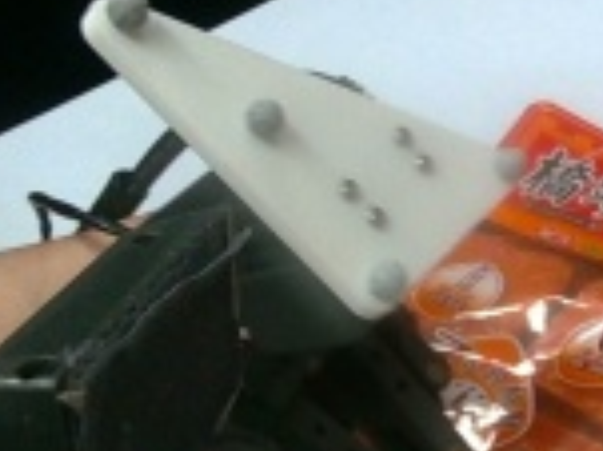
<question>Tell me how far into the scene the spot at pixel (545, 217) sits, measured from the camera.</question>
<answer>36.7 cm</answer>
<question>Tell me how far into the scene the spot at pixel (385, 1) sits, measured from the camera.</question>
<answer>64.0 cm</answer>
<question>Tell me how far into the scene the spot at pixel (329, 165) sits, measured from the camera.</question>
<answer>15.5 cm</answer>
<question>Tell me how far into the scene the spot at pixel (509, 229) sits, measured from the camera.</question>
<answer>36.4 cm</answer>
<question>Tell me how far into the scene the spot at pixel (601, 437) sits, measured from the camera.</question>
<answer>25.9 cm</answer>
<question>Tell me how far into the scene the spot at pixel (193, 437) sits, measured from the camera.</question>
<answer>8.7 cm</answer>
